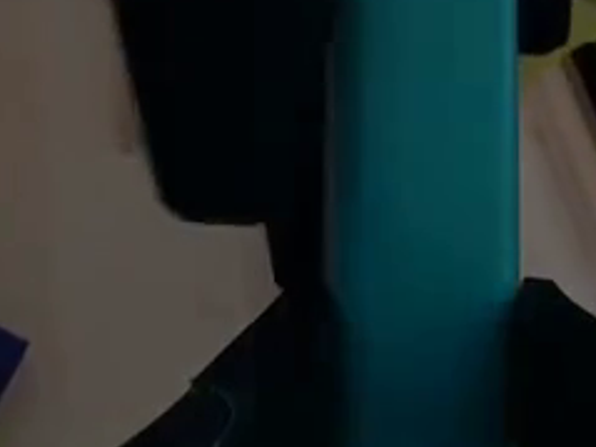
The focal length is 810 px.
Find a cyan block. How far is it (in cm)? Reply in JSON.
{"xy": [415, 173], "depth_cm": 9.9}
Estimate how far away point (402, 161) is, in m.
0.10
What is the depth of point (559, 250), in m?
0.41
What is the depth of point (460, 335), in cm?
9.8
